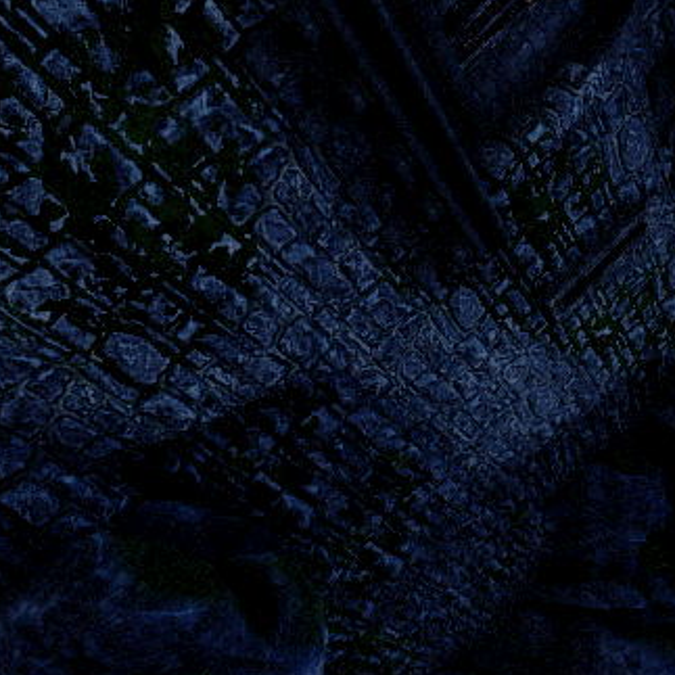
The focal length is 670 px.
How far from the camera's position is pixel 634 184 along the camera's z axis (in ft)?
35.5

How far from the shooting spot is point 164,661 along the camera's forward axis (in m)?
7.56

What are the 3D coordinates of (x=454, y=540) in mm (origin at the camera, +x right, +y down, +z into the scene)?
(2435, 4200, 13263)

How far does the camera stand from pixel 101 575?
23.5ft

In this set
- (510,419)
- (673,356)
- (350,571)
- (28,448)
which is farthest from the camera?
(673,356)

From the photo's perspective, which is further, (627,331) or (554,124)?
(627,331)

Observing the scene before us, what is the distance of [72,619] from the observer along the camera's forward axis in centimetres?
709

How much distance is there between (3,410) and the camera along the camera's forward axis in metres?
7.80

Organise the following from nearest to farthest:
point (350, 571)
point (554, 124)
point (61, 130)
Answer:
point (61, 130) < point (554, 124) < point (350, 571)

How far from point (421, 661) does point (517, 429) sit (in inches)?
233

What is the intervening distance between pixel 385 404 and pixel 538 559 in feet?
23.8

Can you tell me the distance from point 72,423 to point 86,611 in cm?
228

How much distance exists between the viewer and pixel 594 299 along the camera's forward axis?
11912 mm

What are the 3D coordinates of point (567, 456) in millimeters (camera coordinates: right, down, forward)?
(5015, 2621, 14013)

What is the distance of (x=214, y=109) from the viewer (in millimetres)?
7211

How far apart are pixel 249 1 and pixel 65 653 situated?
690 cm

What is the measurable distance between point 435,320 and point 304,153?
3.56 meters

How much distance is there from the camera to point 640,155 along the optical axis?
34.5 feet

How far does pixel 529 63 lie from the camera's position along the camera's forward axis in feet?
30.1

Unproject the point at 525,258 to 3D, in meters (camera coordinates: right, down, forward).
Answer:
(2.99, -1.20, 10.51)

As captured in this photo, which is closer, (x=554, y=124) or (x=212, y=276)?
(x=212, y=276)

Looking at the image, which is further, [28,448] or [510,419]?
[510,419]

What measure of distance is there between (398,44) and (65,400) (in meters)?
5.43
